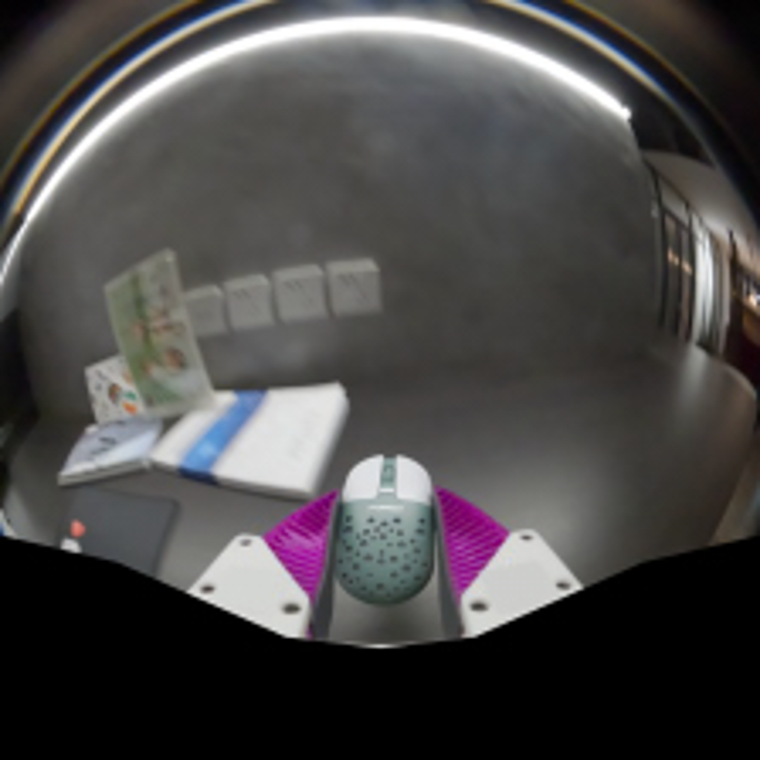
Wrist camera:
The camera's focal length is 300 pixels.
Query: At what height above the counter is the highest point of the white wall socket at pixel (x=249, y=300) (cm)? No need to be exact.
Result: approx. 23 centimetres
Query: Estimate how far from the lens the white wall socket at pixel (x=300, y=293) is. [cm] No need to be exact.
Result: approx. 52 centimetres
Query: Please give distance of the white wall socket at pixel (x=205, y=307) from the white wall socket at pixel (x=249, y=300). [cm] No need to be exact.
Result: approx. 10 centimetres
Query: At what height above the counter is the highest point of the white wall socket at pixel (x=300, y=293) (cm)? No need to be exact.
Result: approx. 23 centimetres
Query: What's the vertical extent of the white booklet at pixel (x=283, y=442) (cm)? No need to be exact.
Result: approx. 4 centimetres
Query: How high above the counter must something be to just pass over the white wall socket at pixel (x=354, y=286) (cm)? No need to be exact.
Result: approx. 23 centimetres
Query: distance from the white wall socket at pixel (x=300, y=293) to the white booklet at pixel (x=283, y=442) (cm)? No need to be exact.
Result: approx. 28 centimetres
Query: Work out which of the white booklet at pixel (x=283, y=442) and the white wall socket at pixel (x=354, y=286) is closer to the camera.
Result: the white booklet
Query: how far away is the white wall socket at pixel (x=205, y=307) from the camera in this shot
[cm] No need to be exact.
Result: approx. 50 centimetres
